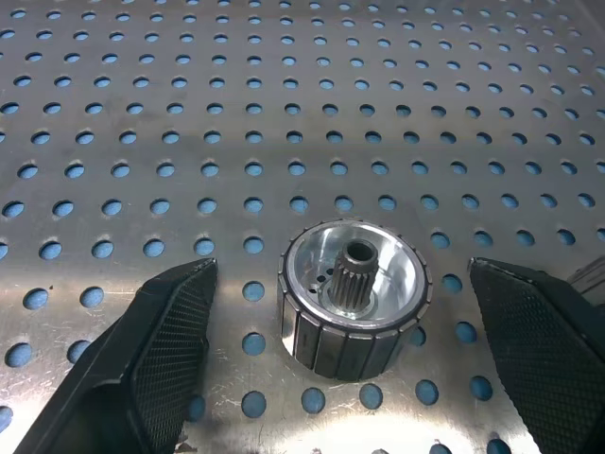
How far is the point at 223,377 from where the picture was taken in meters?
0.10

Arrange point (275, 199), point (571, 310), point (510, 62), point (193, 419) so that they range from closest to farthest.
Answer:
point (571, 310)
point (193, 419)
point (275, 199)
point (510, 62)

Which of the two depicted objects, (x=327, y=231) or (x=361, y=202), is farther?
(x=361, y=202)

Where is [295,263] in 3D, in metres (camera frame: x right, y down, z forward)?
(-0.001, 0.009, 0.094)

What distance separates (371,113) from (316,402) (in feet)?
0.39

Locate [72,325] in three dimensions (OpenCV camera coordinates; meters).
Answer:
(-0.063, 0.027, 0.104)

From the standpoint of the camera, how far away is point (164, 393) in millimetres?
69

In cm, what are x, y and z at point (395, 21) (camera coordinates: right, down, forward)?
(5.2, -11.2, 20.0)

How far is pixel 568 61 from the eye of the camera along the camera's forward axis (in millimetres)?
194

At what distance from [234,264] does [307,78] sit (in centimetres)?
9.8

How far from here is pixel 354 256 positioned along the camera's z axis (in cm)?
8.6

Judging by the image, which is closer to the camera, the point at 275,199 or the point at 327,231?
the point at 327,231

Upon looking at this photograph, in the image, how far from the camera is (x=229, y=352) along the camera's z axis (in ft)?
0.34

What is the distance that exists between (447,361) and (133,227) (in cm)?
10.5

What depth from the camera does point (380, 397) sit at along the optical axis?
0.325ft

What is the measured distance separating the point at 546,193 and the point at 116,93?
18.0 centimetres

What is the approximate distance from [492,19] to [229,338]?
22.4cm

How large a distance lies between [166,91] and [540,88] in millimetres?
176

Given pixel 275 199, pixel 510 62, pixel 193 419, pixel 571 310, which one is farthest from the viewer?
pixel 510 62

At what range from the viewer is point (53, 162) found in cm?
13.6

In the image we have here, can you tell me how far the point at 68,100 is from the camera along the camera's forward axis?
15.5 centimetres

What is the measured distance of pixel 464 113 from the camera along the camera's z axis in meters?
0.17

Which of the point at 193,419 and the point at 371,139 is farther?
the point at 371,139
